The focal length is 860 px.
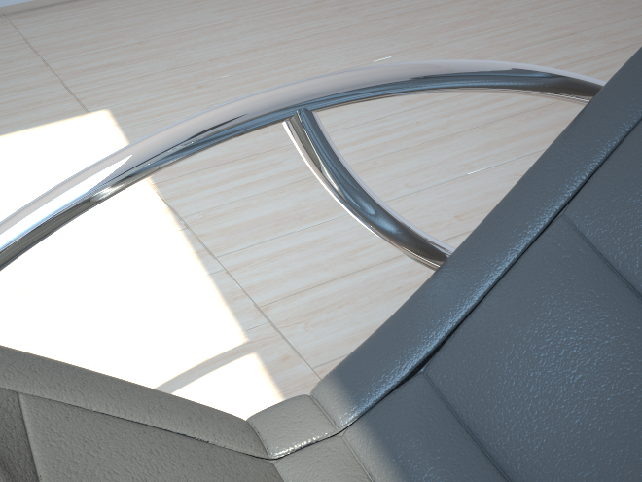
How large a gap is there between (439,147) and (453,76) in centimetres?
150

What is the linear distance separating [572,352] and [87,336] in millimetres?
1183

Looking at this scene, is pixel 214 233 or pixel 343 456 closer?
pixel 343 456

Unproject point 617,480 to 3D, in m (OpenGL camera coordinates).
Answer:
(0.24, -0.19, -0.67)

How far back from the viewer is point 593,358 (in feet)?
2.43

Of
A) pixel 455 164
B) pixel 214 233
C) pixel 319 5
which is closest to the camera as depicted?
pixel 214 233

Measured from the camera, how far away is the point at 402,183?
2.17 metres

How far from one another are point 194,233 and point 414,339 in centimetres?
128

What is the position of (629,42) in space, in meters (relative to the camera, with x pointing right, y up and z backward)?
(1.05, 0.68, -2.95)

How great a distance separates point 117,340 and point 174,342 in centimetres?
12

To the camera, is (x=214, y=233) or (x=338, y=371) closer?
(x=338, y=371)

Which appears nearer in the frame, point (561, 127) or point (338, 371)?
point (338, 371)

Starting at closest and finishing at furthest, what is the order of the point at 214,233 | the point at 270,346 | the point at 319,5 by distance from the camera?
the point at 270,346 → the point at 214,233 → the point at 319,5

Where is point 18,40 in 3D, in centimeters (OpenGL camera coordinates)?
(-136, 90, -397)

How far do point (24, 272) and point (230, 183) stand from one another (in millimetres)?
577

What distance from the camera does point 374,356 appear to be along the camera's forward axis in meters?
0.85

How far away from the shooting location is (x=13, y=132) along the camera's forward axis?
2852 mm

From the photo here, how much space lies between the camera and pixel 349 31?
11.4 ft

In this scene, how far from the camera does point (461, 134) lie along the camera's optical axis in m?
2.40

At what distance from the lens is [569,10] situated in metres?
3.39

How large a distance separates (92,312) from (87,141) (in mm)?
1044

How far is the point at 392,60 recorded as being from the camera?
121 inches

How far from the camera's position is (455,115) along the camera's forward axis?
2.54m
